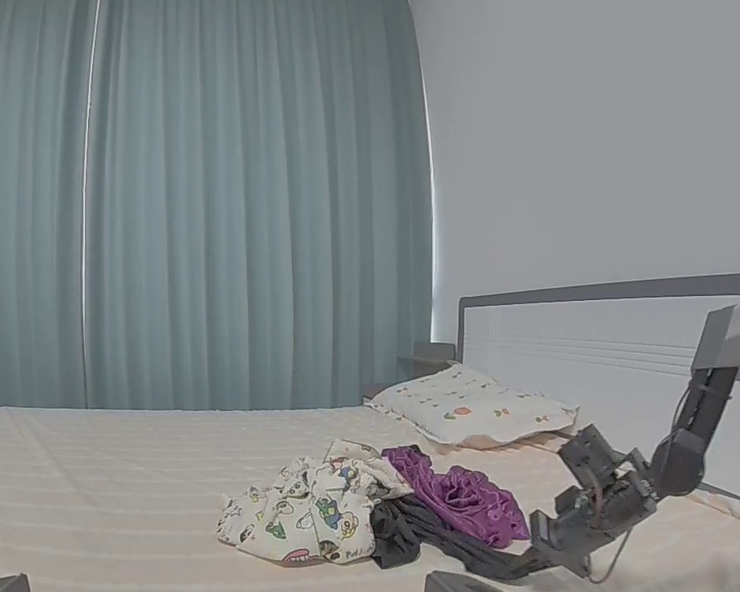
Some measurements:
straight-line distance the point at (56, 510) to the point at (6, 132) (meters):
2.0
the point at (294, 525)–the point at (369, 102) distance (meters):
2.1
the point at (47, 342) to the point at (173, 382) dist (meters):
0.7
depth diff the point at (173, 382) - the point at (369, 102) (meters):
-0.4
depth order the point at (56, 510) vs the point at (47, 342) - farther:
point at (47, 342)
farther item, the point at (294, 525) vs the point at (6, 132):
point at (6, 132)
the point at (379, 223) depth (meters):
2.2
